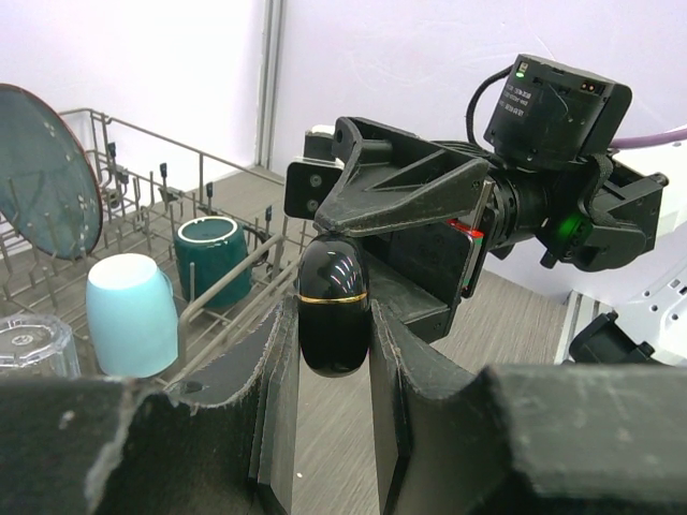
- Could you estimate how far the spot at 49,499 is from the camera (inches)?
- 1.1 in.
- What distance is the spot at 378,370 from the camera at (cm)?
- 10.9 cm.
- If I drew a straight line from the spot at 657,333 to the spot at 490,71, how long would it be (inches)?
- 18.6 in.
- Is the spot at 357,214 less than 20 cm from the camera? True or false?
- True.
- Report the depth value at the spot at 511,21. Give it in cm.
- 63.7 cm.
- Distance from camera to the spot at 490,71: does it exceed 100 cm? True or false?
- False.
